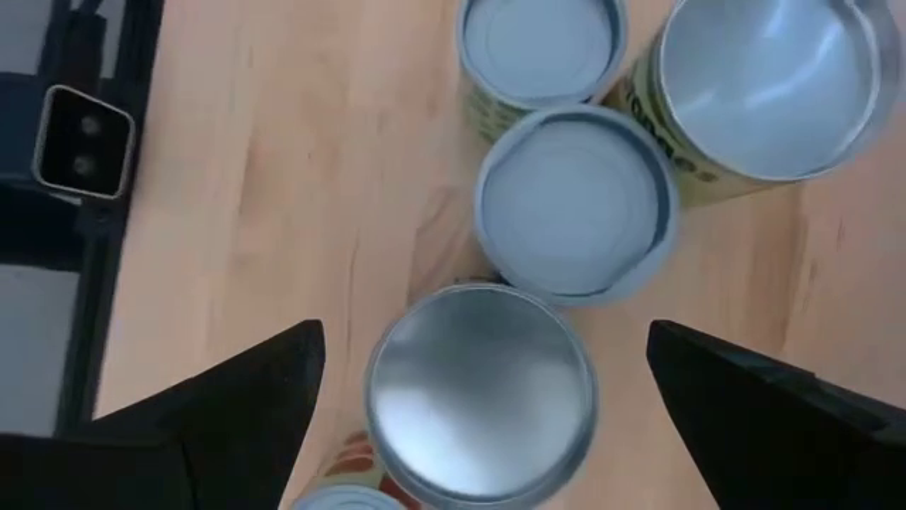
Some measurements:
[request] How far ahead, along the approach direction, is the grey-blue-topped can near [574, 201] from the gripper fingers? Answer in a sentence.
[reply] Projected onto the approach axis, the distance from the fingertips to the grey-blue-topped can near [574, 201] comes to 2.0 inches.
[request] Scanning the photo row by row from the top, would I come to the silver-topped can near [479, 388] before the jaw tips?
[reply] No.
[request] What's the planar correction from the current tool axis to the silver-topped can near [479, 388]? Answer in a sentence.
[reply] Depth aside, aligning with the silver-topped can near [479, 388] needs a move of 0.1 inches left and 1.0 inches down.
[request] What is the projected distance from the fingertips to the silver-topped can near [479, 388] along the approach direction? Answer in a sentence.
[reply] The forward offset of the silver-topped can near [479, 388] from the gripper's fingertips along the gripper's axis is 0.5 inches.
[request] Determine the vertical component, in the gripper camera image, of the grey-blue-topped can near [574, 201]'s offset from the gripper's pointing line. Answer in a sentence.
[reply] Aligning the fingers with the grey-blue-topped can near [574, 201], as seen in the wrist camera, takes a vertical move of 0.8 inches up.
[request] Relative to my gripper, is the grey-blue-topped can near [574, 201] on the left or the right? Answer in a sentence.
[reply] Relative to the gripper, the grey-blue-topped can near [574, 201] is on the right.
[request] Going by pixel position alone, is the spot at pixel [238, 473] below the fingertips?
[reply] Yes.
